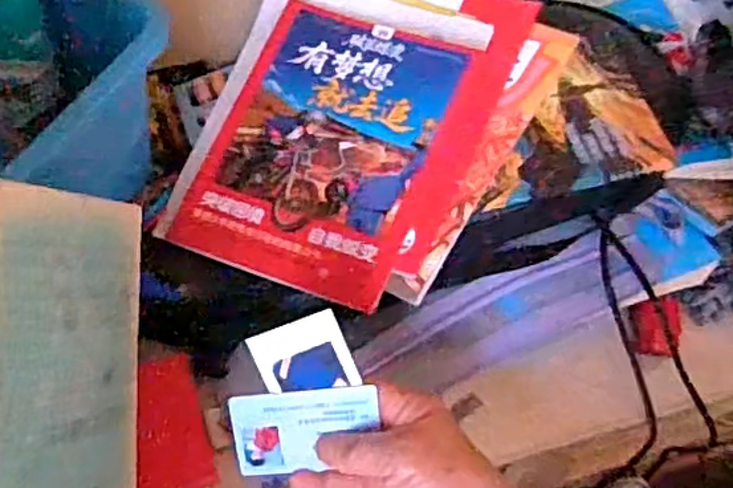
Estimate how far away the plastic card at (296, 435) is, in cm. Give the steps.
Opposite edges: (232, 437), (381, 422)
Physical span ≈ 8.6 cm
Span in the image = √((381 − 232)² + (437 − 422)²) = 150 px
Focal length ≈ 780 px
Depth = focal length × physical span ÷ span in the image = 780 × 8.6 ÷ 150 = 44.7 cm
